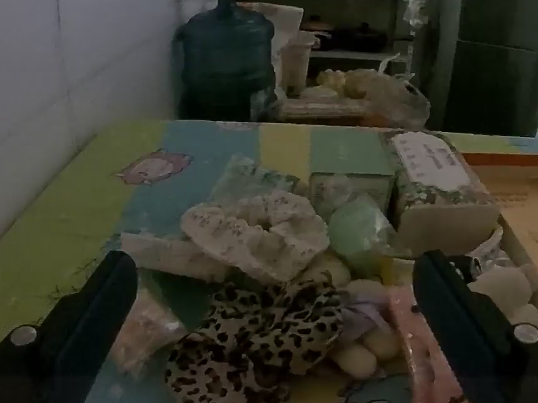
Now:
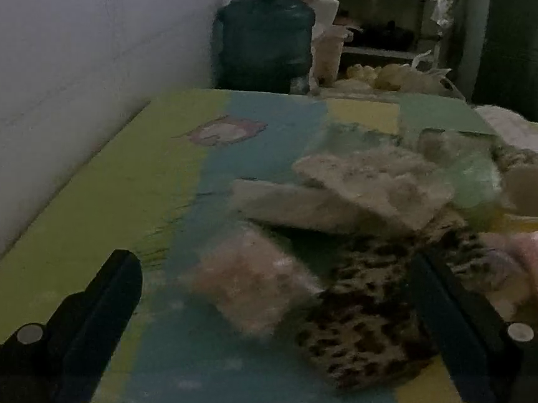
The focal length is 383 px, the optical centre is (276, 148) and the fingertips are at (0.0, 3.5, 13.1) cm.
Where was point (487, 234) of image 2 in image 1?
[364, 283]
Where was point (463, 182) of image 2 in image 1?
[344, 230]
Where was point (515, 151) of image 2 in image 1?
[417, 189]
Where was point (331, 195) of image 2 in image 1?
[199, 250]
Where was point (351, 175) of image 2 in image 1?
[220, 230]
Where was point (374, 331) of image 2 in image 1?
[221, 376]
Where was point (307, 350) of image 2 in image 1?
[170, 385]
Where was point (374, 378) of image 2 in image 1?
out of view
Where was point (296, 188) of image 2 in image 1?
[172, 242]
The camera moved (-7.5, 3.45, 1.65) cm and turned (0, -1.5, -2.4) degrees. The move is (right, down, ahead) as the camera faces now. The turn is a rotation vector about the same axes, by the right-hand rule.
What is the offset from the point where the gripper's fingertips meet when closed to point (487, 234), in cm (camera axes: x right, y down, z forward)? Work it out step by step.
Match in image 1: (364, 283)
Lens distortion: too large to triangulate
Depth ≈ 21.3 cm
Right of the camera ≈ 13.4 cm
Down from the camera ≈ 5.5 cm
Offset = (right, down, depth) − fingertips = (13.4, 5.5, 21.3) − (0.0, 3.5, 13.1) = (13.4, 2.0, 8.2) cm
Would closing now pinch that exact spot? no
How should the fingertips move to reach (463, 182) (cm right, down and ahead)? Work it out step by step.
Match in image 1: (344, 230)
Lens distortion: too large to triangulate
Depth ≈ 23.4 cm
Right of the camera ≈ 12.5 cm
Down from the camera ≈ 2.3 cm
Offset = (right, down, depth) − fingertips = (12.5, 2.3, 23.4) − (0.0, 3.5, 13.1) = (12.5, -1.2, 10.3) cm
Would closing now pinch that exact spot? no
